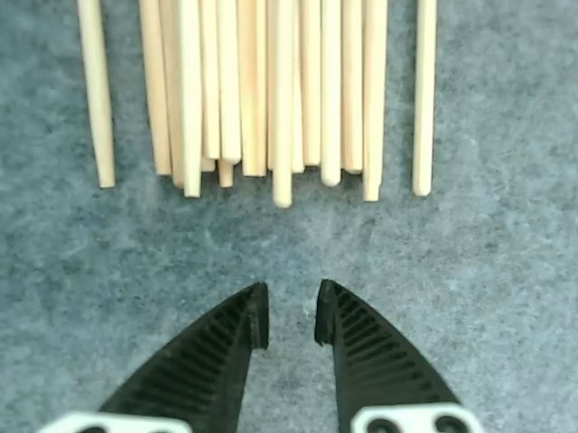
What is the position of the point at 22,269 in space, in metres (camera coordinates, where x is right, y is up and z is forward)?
(-0.082, -0.015, 0.120)

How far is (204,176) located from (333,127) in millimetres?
42

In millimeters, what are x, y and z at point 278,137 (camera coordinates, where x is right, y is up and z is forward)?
(-6, 23, 117)

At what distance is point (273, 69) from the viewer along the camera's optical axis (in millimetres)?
116

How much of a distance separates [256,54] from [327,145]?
33mm

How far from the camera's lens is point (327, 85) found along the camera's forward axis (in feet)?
0.389

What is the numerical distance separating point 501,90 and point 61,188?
141 mm

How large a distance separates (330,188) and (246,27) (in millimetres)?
53

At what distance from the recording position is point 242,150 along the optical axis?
0.388 ft

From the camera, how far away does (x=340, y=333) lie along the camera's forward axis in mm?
100

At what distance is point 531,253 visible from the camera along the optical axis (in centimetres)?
13.8

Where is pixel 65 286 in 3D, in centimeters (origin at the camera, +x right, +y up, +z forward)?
(-7.0, -2.1, 12.2)

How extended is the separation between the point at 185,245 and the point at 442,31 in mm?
107

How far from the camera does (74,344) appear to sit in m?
0.123

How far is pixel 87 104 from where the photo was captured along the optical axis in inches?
4.73

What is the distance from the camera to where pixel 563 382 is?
0.465 ft

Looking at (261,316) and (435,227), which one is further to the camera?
(435,227)

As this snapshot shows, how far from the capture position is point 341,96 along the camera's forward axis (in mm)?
122

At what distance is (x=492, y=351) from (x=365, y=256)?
0.181ft

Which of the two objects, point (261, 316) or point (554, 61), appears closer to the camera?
point (261, 316)
